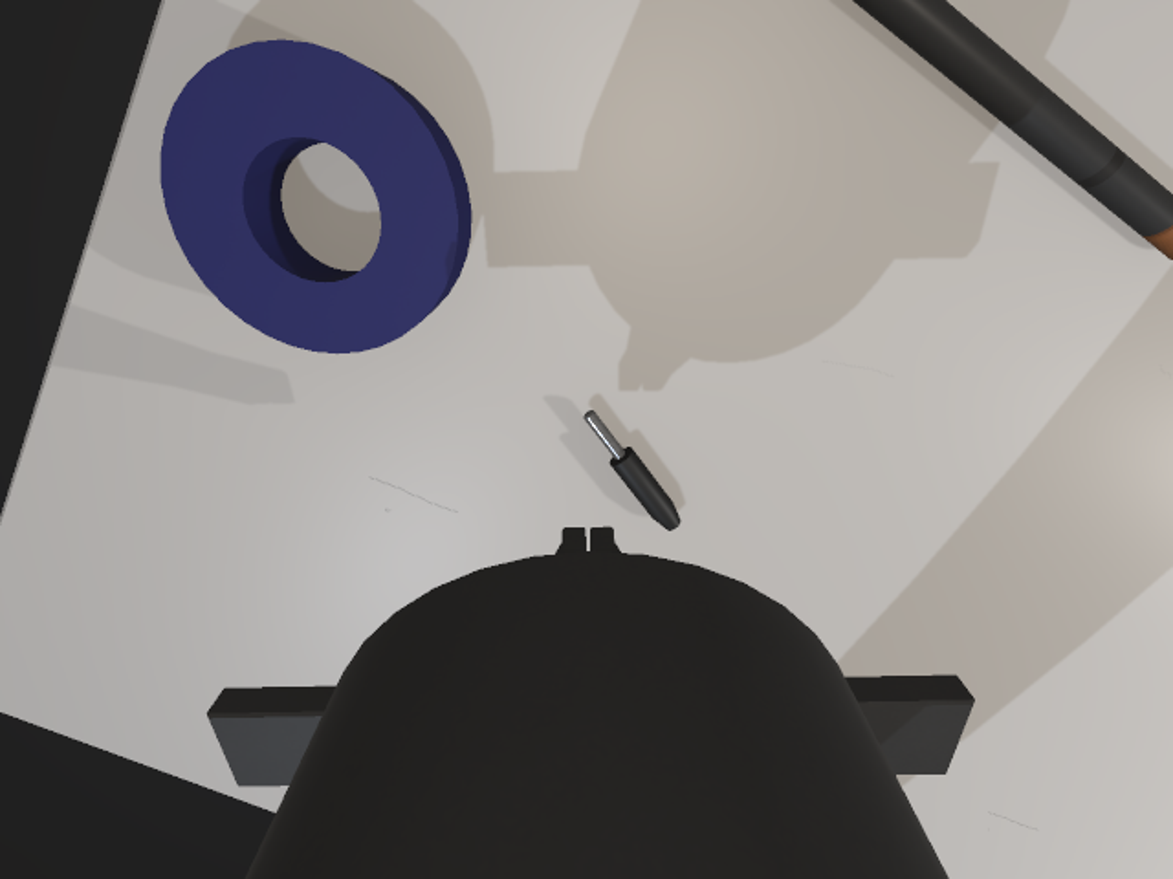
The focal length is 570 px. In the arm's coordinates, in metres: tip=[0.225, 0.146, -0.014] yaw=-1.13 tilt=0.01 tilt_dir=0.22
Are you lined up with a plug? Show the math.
Plug: at (636, 477)
Spot straight below the gripper: (586, 468)
Gap right in the image ≈ 0.015 m
Gap up in the image ≈ 0.002 m
Image right, in the arm's axes = (cos(yaw), sin(yaw)) = (cos(-1.13), sin(-1.13)) = (0.427, -0.904)
Image up, in the arm's axes = (-sin(yaw), cos(yaw)) = (0.904, 0.427)
Move = gap right * image right + gap up * image up = 0.015 * (0.427, -0.904) + 0.002 * (0.904, 0.427) = (0.008, -0.013) m
Target = tip + move = (0.225, 0.146) + (0.008, -0.013) = (0.233, 0.133) m
Distance to move = sqrt(0.008^2 + (-0.013)^2) = 0.015 m
Lined up (within 0.02 m)? 0.015 < 0.02, so yes
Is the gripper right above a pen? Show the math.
Pen: at (1030, 112)
Spot straight below the gripper: (586, 468)
Gap right in the image ≈ 0.108 m
Gap up in the image ≈ 0.100 m
Image right, in the arm's axes = (cos(yaw), sin(yaw)) = (cos(-1.13), sin(-1.13)) = (0.427, -0.904)
Image up, in the arm's axes = (-sin(yaw), cos(yaw)) = (0.904, 0.427)
Move = gap right * image right + gap up * image up = 0.108 * (0.427, -0.904) + 0.100 * (0.904, 0.427) = (0.137, -0.055) m
Target = tip + move = (0.225, 0.146) + (0.137, -0.055) = (0.362, 0.091) m
Distance to move = sqrt(0.137^2 + (-0.055)^2) = 0.148 m
Lined up (within 0.02 m)? 0.148 >= 0.02, so no
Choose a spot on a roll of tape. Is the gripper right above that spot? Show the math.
Roll of tape: at (246, 169)
Spot straight below the gripper: (586, 468)
Gap right in the image ≈ -0.077 m
Gap up in the image ≈ 0.089 m
Image right, in the arm's axes = (cos(yaw), sin(yaw)) = (cos(-1.13), sin(-1.13)) = (0.427, -0.904)
Image up, in the arm's axes = (-sin(yaw), cos(yaw)) = (0.904, 0.427)
Move = gap right * image right + gap up * image up = -0.077 * (0.427, -0.904) + 0.089 * (0.904, 0.427) = (0.048, 0.108) m
Target = tip + move = (0.225, 0.146) + (0.048, 0.108) = (0.273, 0.254) m
Distance to move = sqrt(0.048^2 + 0.108^2) = 0.118 m
Lined up (within 0.02 m)? 0.118 >= 0.02, so no
